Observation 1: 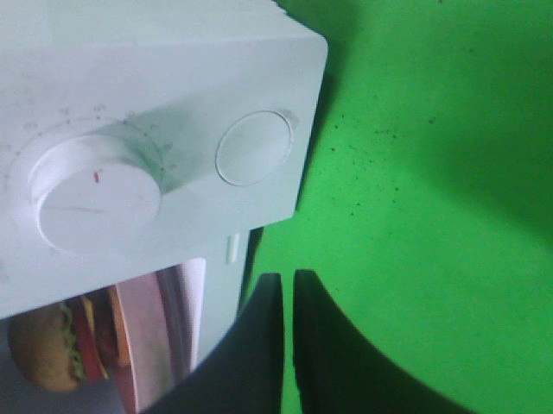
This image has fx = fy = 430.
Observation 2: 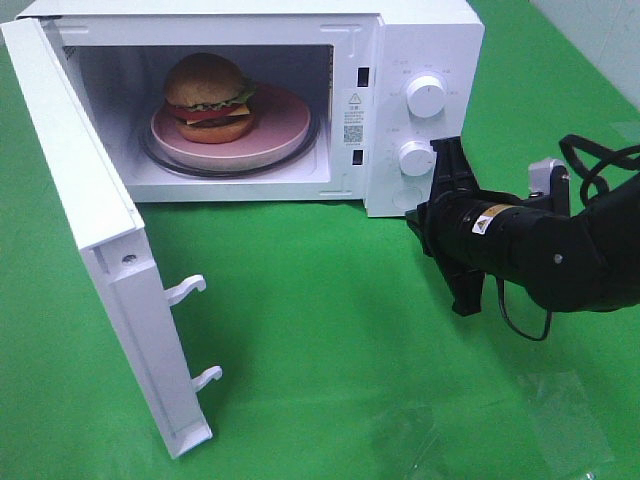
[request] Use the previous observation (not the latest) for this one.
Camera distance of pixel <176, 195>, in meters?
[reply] 0.163 m
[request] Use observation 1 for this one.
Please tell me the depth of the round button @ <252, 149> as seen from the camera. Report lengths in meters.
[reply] 0.169 m
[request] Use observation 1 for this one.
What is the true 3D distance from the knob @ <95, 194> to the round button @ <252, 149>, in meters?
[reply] 0.062 m
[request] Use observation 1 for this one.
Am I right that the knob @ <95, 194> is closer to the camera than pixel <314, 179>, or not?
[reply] Yes
